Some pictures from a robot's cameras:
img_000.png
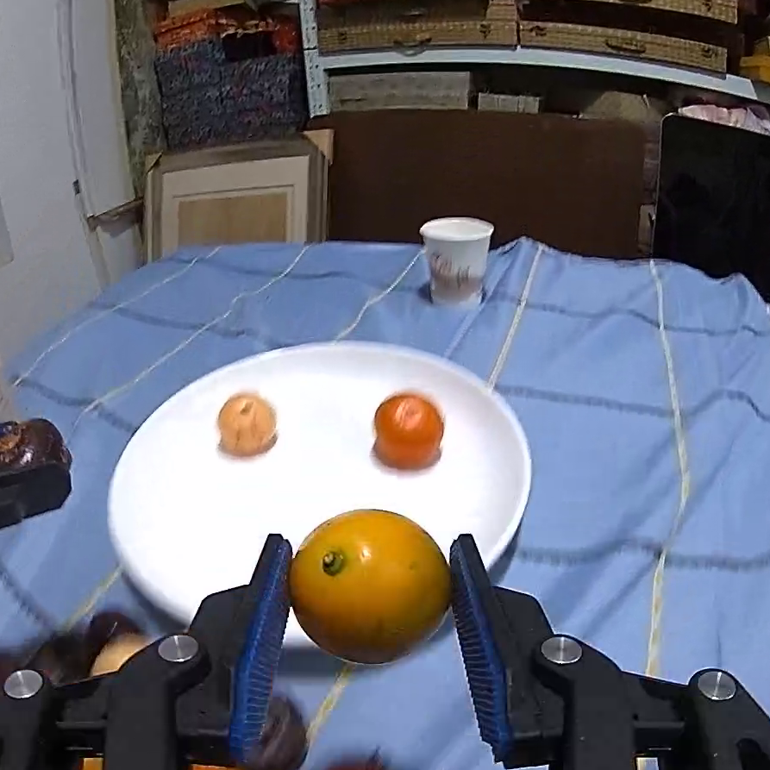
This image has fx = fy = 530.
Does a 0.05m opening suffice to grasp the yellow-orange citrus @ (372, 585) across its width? yes
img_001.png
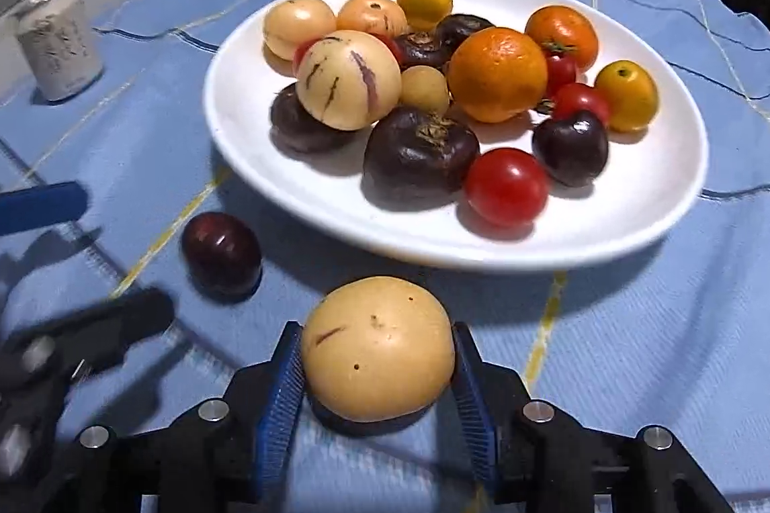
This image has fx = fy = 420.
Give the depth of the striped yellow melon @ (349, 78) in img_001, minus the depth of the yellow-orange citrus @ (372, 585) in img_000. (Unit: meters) 0.035m
